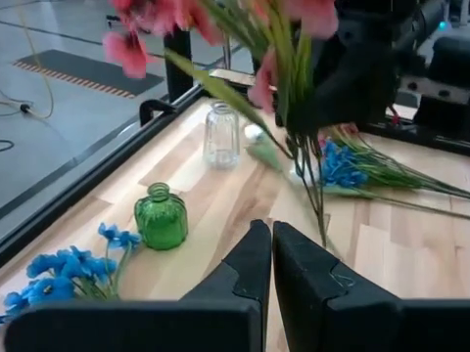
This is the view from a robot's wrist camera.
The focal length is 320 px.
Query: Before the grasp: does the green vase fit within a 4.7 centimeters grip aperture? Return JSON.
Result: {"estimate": false}
